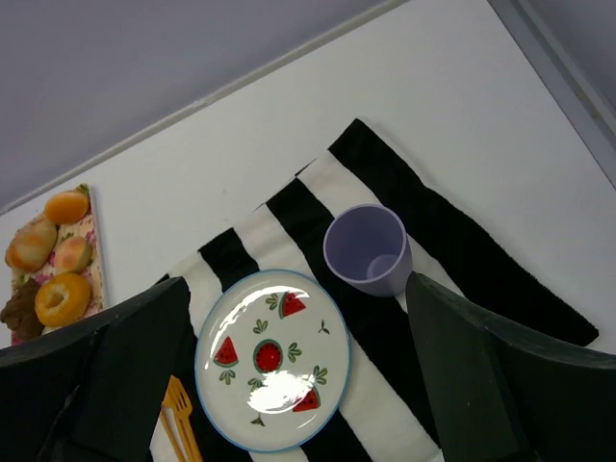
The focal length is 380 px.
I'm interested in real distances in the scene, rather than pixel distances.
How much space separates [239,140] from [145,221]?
0.688ft

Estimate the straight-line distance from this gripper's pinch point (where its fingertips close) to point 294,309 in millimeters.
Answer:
320

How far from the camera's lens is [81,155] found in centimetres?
77.2

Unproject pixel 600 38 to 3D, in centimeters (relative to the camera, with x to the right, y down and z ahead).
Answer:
(32.3, -21.8, 41.9)

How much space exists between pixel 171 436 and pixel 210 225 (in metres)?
0.286

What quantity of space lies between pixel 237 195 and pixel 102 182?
0.330 m

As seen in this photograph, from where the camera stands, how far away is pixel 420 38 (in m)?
0.544

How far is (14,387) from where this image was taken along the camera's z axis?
0.062m

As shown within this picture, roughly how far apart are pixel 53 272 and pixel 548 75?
32.51 inches

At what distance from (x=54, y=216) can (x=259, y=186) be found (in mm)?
410

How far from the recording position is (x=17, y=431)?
6.3 centimetres

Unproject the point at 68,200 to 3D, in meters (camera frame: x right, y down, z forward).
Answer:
(-0.434, -0.060, 0.678)

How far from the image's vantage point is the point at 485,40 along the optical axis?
0.499 metres

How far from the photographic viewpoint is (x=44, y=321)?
60.1cm

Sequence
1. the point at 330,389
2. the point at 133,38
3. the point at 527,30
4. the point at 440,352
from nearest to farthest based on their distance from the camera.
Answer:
1. the point at 440,352
2. the point at 330,389
3. the point at 527,30
4. the point at 133,38

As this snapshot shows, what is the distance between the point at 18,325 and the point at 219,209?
39.3cm

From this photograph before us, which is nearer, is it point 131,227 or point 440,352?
point 440,352

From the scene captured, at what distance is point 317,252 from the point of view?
18.80 inches

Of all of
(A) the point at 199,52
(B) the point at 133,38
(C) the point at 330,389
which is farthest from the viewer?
(A) the point at 199,52

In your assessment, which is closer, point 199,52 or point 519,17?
point 519,17

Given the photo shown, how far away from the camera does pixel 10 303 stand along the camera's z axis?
63.1cm

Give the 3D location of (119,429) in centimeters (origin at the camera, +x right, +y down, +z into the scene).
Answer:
(-4.8, 5.0, 9.5)

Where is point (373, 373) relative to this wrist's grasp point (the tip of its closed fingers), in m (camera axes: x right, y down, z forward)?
(0.073, 0.128, 0.250)

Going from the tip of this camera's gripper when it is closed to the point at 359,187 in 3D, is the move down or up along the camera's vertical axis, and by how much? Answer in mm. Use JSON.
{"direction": "up", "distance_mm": 78}

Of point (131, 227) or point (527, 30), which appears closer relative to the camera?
point (527, 30)

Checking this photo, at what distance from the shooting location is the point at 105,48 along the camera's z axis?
1.928 ft

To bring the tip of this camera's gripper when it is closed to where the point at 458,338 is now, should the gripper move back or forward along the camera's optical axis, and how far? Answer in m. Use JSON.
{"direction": "back", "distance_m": 0.052}
